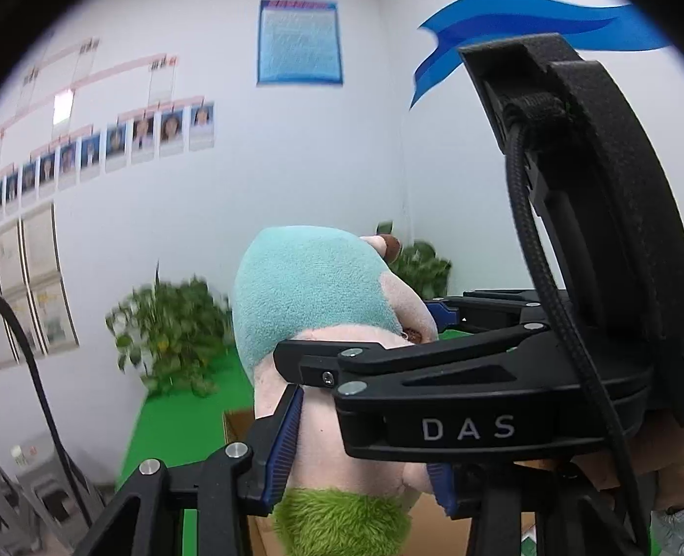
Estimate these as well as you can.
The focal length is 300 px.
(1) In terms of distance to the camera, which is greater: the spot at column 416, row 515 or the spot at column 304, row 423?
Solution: the spot at column 416, row 515
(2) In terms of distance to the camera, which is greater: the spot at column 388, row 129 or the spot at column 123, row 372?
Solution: the spot at column 388, row 129
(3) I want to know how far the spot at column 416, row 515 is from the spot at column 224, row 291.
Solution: about 109.1 centimetres
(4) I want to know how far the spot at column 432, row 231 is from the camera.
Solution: about 127.9 centimetres
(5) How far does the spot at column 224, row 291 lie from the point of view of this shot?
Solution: about 118.6 centimetres
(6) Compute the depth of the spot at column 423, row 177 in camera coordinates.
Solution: about 126.5 centimetres
